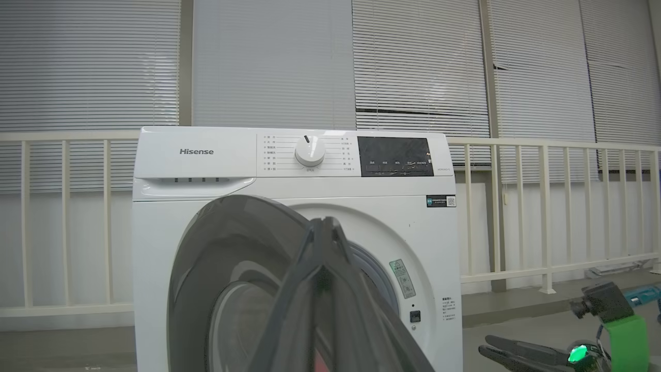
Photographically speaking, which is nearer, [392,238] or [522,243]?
[392,238]

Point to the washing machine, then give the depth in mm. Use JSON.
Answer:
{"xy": [164, 248], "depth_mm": 367}

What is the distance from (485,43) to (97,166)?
1.876 metres

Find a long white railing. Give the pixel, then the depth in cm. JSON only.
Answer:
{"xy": [568, 146], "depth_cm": 136.0}

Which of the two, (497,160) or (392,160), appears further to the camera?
(497,160)

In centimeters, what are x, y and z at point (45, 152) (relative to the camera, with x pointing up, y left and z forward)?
(10.4, 107.7, 90.9)

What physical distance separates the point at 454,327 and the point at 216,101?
43.68 inches

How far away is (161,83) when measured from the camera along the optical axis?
1022mm

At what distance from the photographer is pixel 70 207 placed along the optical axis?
91.4cm

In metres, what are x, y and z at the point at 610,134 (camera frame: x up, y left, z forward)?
(0.277, -1.717, 1.457)

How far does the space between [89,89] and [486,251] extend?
2.015 m

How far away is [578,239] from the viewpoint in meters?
1.408

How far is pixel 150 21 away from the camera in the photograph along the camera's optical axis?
101.6 centimetres

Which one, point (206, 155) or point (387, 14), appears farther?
point (387, 14)

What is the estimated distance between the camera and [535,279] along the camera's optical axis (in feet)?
4.637

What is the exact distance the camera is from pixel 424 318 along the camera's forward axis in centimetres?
47.6

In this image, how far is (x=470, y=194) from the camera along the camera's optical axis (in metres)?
1.312

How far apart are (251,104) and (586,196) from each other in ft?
6.220

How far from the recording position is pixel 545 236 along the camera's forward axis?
132.8cm
